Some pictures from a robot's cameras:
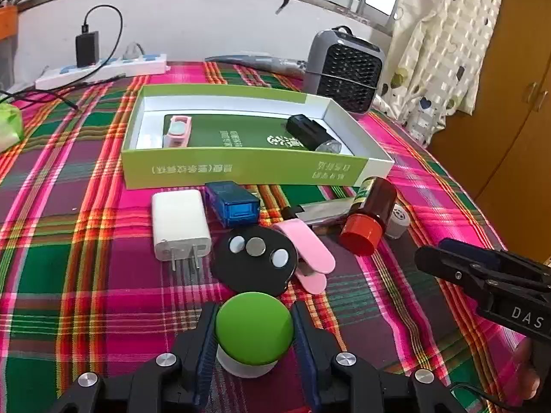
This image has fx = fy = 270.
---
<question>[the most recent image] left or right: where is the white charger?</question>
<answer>left</answer>
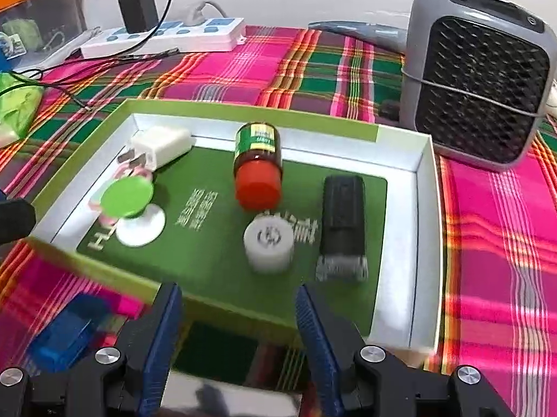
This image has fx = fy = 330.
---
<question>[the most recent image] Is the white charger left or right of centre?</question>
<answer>left</answer>
